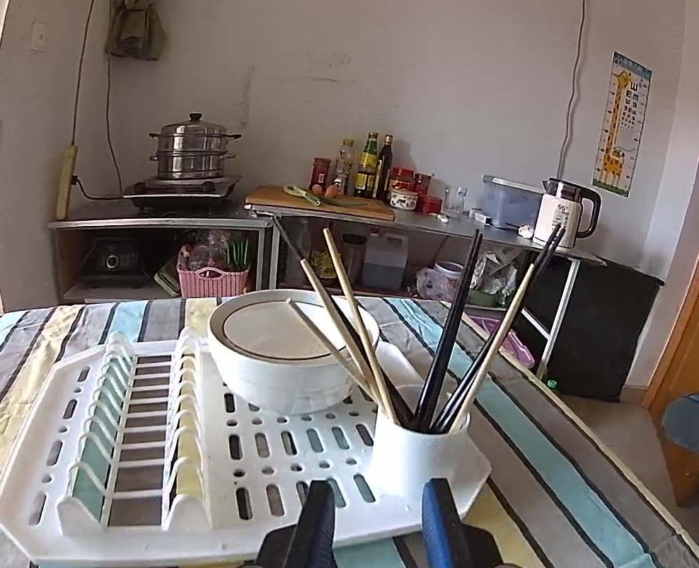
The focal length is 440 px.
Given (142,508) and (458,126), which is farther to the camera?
(458,126)

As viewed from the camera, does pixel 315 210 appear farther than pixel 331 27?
No

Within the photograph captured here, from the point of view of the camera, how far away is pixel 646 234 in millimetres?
1834

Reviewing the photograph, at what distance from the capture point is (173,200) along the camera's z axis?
1.21 metres

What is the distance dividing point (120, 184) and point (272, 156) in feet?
2.11

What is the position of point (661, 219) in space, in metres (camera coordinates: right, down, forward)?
(1.498, -0.407, 1.728)

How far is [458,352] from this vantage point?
1.823ft

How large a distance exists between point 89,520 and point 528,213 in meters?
1.61

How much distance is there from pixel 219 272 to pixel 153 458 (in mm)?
1015

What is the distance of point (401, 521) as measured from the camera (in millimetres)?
262

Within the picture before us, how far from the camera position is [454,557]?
73 mm

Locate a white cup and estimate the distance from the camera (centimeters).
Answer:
[423, 453], 27.4 centimeters

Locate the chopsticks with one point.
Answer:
[446,347]

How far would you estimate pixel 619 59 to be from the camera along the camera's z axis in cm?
153.8

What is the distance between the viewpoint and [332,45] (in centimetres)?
151.5

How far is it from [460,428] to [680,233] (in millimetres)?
1996

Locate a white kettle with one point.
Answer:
(567,219)

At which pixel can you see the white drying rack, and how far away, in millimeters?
(100,531), 215 millimeters

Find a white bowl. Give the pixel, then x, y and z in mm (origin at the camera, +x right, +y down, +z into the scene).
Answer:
(269,361), at (-62, 59, 330)

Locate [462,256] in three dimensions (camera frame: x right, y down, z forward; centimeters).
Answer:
(47.5, -12.9, 181.8)

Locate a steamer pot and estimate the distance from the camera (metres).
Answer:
(192, 149), 1.289 metres

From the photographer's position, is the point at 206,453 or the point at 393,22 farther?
the point at 393,22

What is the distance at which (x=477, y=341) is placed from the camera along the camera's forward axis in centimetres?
59.7
